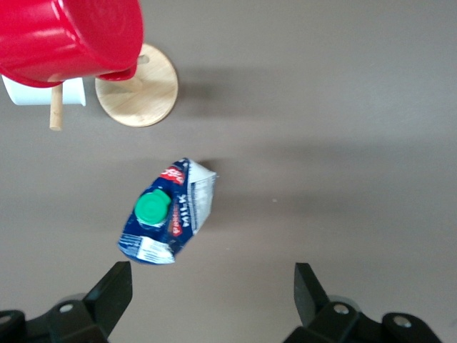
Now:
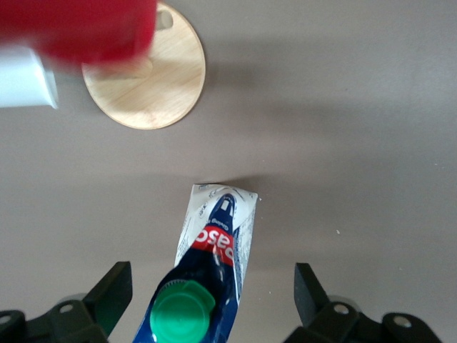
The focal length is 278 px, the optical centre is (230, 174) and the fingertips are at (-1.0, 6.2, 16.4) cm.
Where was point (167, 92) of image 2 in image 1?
[152, 101]
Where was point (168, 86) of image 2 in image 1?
[152, 97]
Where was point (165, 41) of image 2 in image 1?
[151, 68]
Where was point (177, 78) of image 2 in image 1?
[158, 92]
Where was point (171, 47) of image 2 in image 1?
[155, 72]
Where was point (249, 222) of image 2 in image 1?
[204, 184]
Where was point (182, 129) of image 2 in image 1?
[162, 126]
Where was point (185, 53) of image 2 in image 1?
[164, 76]
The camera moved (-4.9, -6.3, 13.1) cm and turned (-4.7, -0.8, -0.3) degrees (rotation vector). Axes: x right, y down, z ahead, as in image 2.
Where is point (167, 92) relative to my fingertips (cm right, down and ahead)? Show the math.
Same point in image 1: (152, 101)
Lens distortion: small
With the camera's turn undone = (152, 101) rotated by (4.7, 0.8, 0.3) degrees = (155, 76)
Disparity in y = 76 - 92 = -16 px
Pixels from centre = 76 - 174 = -98 px
Depth = (focal length * move down - pixels from centre * move ahead) / disparity = (278 * (-6.3) - (-98) * 13.1) / (-16) = (-1751.4 - (-1283.8)) / (-16) = -467.6 / (-16) = 29.2 cm
Right of the camera = (x - centre x) * depth / focal length = (167 - 230) * 29.2 / 278 = -6.6 cm
Down from the camera = (y - centre y) * depth / focal length = (92 - 174) * 29.2 / 278 = -8.6 cm
From the fingertips = (right, down, depth) - fingertips = (-6.6, -8.6, 29.2) - (-1.0, 6.2, 16.4) = (-5.6, -14.8, 12.8) cm
Between the fingers? no
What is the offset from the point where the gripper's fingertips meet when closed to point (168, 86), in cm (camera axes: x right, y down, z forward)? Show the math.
Same point in image 1: (152, 97)
Lens distortion: small
With the camera's turn undone = (152, 97) rotated by (4.7, 0.8, 0.3) degrees = (155, 72)
Disparity in y = 72 - 86 = -14 px
Pixels from centre = 72 - 174 = -102 px
Depth = (focal length * move down - pixels from centre * move ahead) / disparity = (278 * (-6.3) - (-102) * 13.1) / (-14) = (-1751.4 - (-1336.2)) / (-14) = -415.2 / (-14) = 29.7 cm
Right of the camera = (x - centre x) * depth / focal length = (168 - 230) * 29.7 / 278 = -6.6 cm
Down from the camera = (y - centre y) * depth / focal length = (86 - 174) * 29.7 / 278 = -9.4 cm
From the fingertips = (right, down, depth) - fingertips = (-6.6, -9.4, 29.7) - (-1.0, 6.2, 16.4) = (-5.6, -15.6, 13.3) cm
Between the fingers? no
